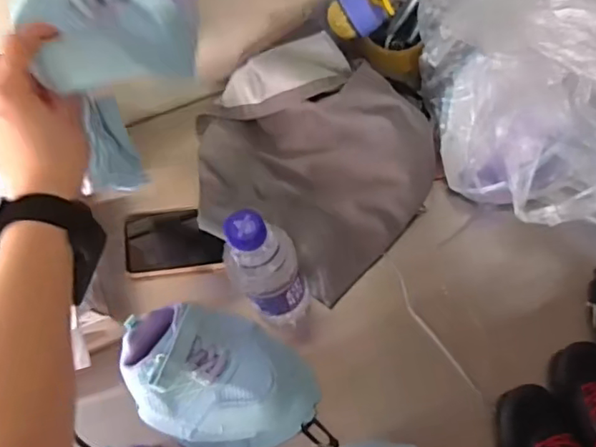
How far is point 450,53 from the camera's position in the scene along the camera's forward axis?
630 millimetres

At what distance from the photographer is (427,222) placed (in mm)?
652

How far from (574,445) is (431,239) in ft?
0.89

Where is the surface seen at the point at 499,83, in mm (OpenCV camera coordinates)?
(198, -134, 543)

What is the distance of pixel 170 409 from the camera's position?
546 millimetres

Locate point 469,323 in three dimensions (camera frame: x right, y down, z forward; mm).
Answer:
(197, 115, 609)

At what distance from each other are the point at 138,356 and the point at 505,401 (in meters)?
0.38

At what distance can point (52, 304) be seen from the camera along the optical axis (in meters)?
0.38

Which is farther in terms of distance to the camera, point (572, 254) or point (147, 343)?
point (572, 254)

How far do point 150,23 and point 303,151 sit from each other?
246 millimetres

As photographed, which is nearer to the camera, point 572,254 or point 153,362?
point 153,362

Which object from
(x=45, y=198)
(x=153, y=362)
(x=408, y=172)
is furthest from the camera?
(x=408, y=172)

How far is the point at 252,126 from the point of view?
0.71 metres

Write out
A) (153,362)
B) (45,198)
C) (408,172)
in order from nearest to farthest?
(45,198) < (153,362) < (408,172)

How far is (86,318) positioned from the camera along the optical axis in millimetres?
616

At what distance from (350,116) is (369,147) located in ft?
0.13

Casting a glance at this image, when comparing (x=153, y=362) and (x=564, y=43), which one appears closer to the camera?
(x=564, y=43)

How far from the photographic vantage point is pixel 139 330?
561 millimetres

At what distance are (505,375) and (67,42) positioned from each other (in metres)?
0.52

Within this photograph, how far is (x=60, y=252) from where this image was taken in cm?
39.7

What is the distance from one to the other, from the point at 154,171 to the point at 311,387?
39.8cm

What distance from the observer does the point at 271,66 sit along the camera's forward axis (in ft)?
2.16

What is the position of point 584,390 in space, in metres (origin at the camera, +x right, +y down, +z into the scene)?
(0.293, 0.170, 0.518)
